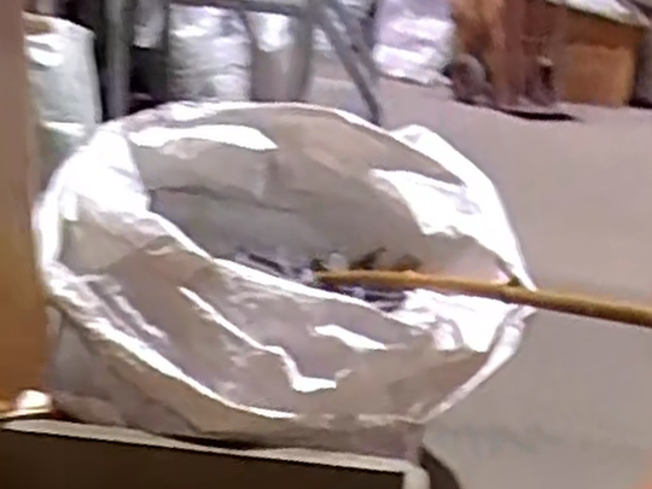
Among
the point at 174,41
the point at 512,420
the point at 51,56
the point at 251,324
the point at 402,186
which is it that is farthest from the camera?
the point at 174,41

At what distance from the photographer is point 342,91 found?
2.214m

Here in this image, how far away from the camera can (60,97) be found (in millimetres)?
1627

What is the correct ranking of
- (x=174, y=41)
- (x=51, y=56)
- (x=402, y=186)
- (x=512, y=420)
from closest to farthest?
(x=402, y=186), (x=512, y=420), (x=51, y=56), (x=174, y=41)

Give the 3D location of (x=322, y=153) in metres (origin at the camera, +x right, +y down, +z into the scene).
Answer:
(-0.003, -0.124, 1.225)

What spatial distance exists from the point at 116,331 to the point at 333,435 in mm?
232

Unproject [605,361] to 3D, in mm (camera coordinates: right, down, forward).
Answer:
(425, 178, 1326)

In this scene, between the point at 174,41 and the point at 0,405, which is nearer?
the point at 0,405

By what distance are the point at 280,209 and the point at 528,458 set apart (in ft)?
1.686

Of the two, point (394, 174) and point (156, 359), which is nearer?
point (156, 359)

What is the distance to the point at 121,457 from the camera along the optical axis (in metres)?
0.858

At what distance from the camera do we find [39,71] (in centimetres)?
158.3

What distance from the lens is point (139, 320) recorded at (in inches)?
34.19

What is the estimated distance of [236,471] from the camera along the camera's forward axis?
0.856 meters

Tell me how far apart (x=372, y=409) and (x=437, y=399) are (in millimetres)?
72

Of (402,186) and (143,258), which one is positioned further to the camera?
(402,186)

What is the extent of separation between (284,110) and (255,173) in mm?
88

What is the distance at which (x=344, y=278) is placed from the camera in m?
1.115

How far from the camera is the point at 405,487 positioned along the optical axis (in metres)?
0.801

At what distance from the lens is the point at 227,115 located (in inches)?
44.39

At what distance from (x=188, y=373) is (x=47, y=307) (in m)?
0.163

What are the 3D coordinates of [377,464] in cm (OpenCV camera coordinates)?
(4.9, 20.9, 84.6)

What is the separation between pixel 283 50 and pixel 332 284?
1.783m
